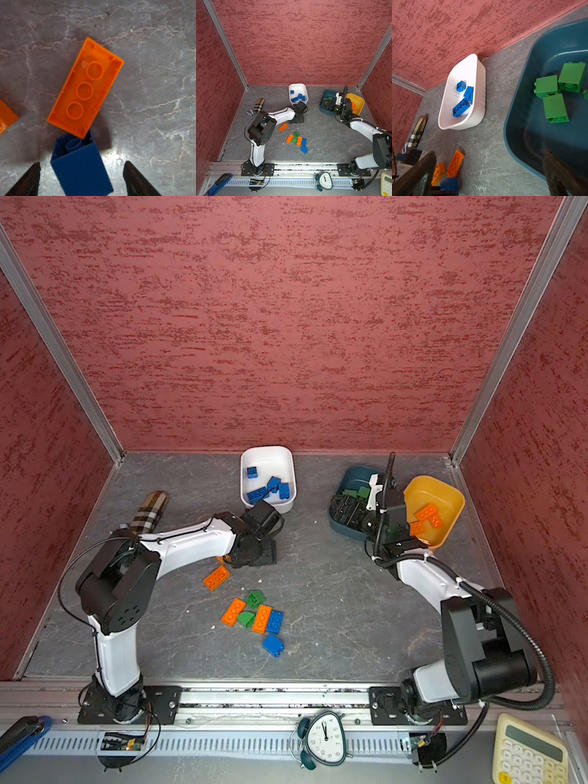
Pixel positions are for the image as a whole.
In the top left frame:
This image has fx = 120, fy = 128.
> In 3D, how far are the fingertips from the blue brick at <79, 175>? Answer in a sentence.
I estimate 1.6 centimetres.
